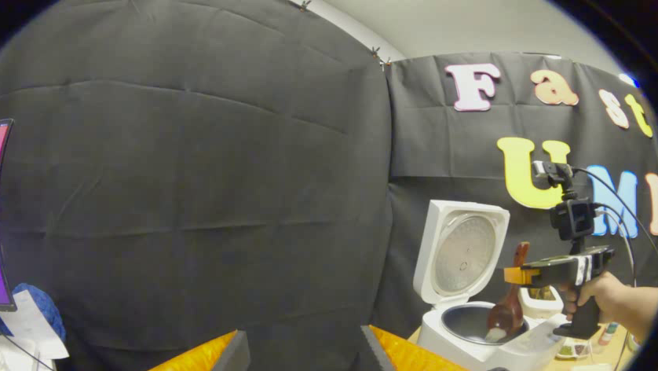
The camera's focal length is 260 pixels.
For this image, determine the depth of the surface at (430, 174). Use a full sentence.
From the viewpoint of this photo, the surface at (430, 174) is 1149 millimeters away.

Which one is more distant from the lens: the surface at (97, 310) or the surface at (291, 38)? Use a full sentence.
Of the surface at (97, 310) and the surface at (291, 38), the one sitting further away is the surface at (291, 38).

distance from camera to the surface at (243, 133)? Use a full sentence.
Along the camera's viewing axis, the surface at (243, 133) is 719 millimeters out.

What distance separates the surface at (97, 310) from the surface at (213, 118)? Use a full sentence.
The distance separating the surface at (97, 310) and the surface at (213, 118) is roughly 686 millimeters.

